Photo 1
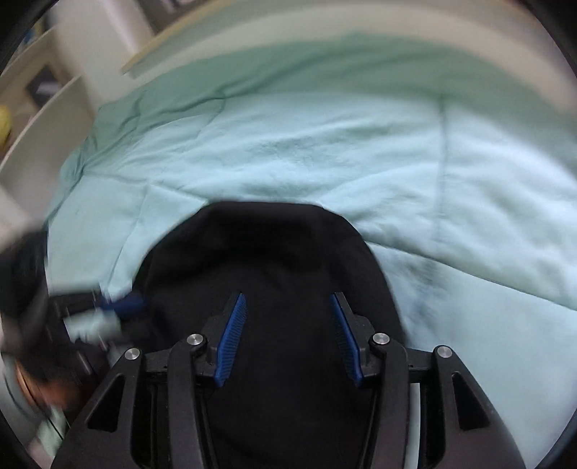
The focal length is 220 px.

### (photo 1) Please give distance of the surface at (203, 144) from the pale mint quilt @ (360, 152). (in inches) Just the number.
8.8

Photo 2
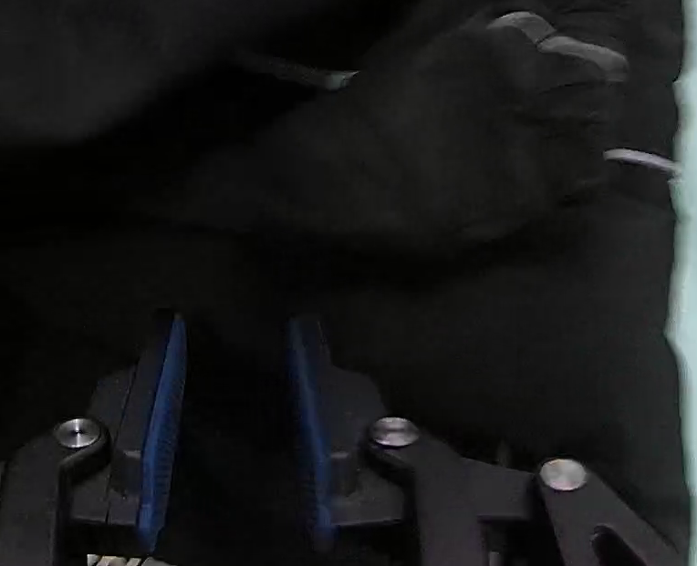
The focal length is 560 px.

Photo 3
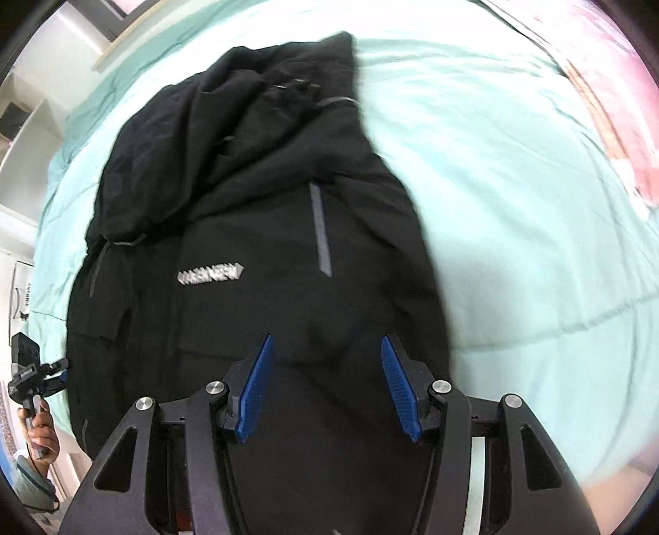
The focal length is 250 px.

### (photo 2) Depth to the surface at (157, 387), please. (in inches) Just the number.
3.4

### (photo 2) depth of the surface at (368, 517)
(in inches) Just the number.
2.8

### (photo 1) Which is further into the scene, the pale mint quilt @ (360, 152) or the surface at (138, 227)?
surface at (138, 227)

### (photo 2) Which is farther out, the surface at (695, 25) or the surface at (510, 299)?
surface at (695, 25)

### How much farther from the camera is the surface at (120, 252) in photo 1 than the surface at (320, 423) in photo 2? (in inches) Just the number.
6.9

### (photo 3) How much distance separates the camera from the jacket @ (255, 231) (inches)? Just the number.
7.4

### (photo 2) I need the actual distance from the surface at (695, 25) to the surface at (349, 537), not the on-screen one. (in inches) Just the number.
9.5

